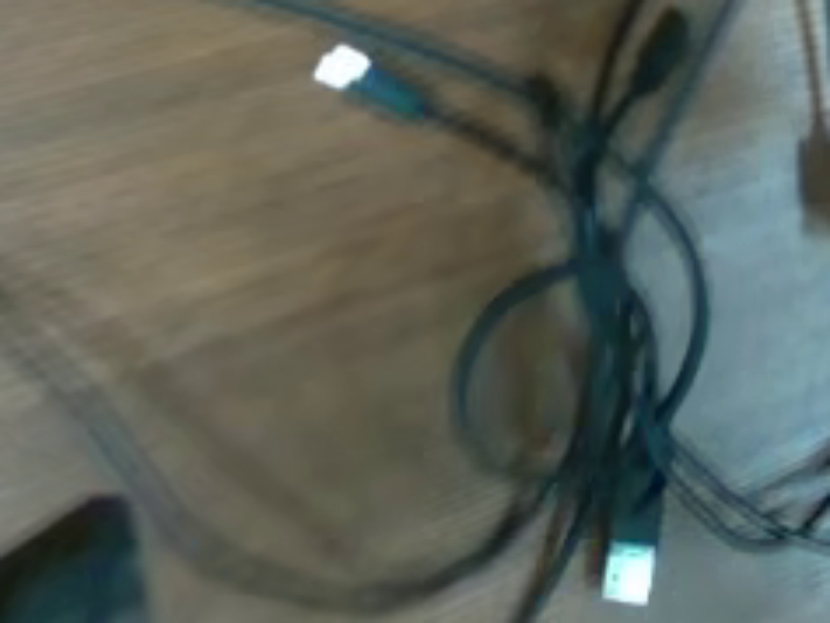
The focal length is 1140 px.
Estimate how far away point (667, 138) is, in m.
0.305
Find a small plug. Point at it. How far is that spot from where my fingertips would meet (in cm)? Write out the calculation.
Where the fingertips would meet: at (526, 565), depth ≈ 9.5 cm
Small plug: at (344, 71), depth ≈ 26.5 cm
Ahead = object depth − fingertip depth = 26.5 − 9.5 = 17.0 cm
Right of the fingertips ≈ -4.4 cm
Down from the fingertips ≈ -5.5 cm
Distance = √(ahead² + right² + down²) = √(17.0² + (-4.4)² + (-5.5)²) = 18.4 cm
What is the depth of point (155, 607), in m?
0.246
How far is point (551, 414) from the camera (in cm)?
28.9
